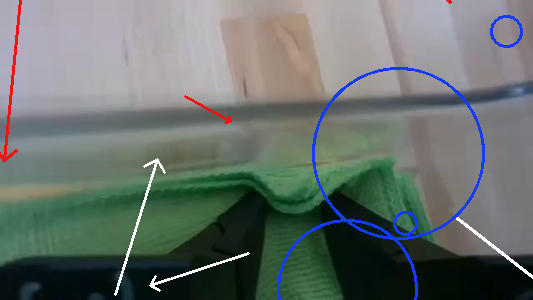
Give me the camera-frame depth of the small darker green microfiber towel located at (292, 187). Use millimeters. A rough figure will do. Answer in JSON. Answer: {"answer_mm": 103}
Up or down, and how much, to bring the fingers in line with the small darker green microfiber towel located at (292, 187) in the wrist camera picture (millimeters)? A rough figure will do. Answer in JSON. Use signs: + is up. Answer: {"up_mm": 8}
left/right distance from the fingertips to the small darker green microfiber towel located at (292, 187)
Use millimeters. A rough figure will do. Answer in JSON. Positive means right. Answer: {"right_mm": -1}
